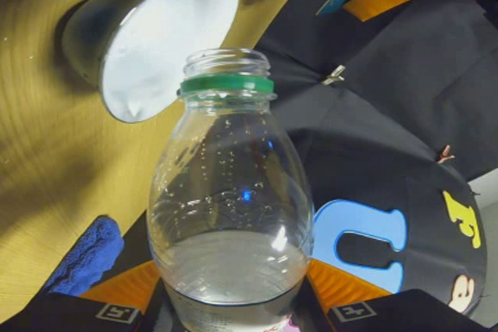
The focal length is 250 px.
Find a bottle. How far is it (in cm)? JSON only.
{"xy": [229, 194], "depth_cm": 8.0}
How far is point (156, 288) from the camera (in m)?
0.097
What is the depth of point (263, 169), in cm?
8.3
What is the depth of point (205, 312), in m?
0.085
